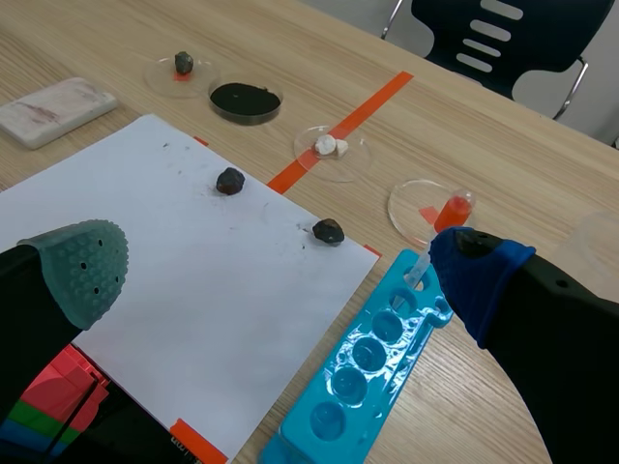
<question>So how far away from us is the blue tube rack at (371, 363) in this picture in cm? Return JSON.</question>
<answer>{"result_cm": 27.1}</answer>
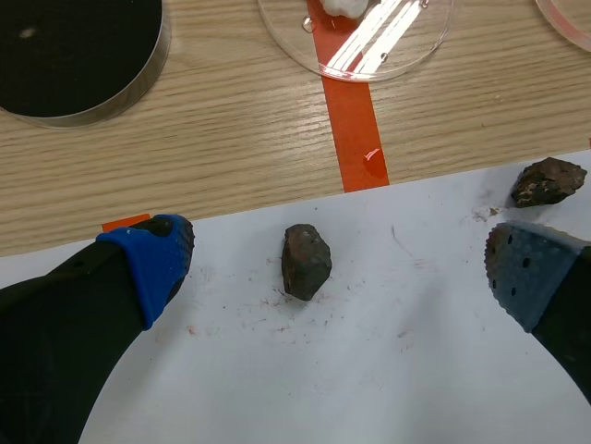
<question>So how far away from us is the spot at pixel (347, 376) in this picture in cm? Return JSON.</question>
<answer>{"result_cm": 15.0}</answer>
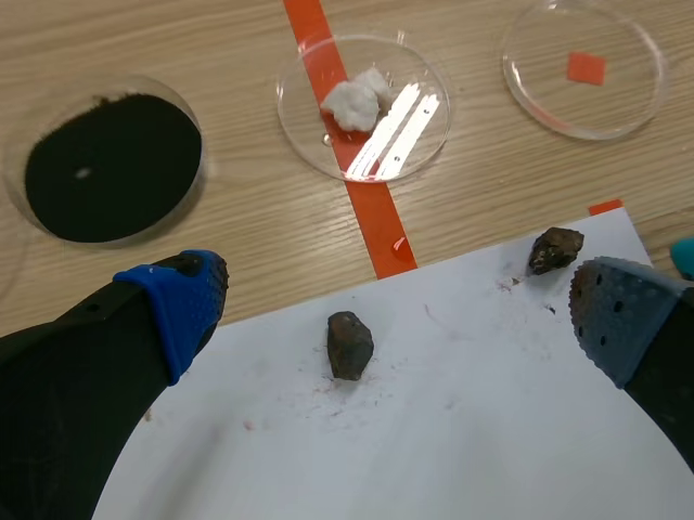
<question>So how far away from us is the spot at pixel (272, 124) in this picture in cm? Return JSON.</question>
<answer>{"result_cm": 22.2}</answer>
